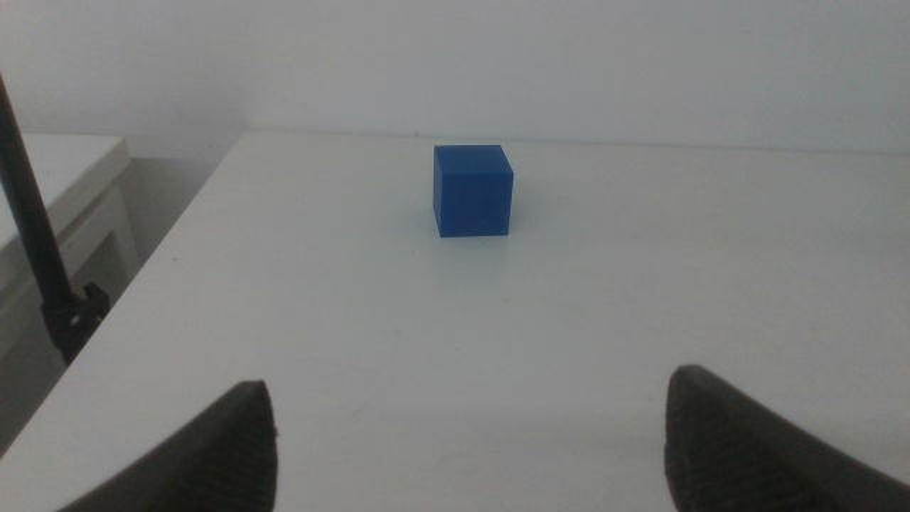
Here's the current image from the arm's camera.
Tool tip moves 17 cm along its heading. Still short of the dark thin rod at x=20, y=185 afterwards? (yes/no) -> yes
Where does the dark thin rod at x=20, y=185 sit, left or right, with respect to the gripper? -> left
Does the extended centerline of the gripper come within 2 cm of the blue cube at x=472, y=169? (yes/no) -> no
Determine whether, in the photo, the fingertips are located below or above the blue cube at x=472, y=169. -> below
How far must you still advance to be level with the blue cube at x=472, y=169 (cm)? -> 33.9 cm
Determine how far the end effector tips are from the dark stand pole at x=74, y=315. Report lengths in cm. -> 44.5 cm
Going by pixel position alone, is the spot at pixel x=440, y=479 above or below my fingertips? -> below
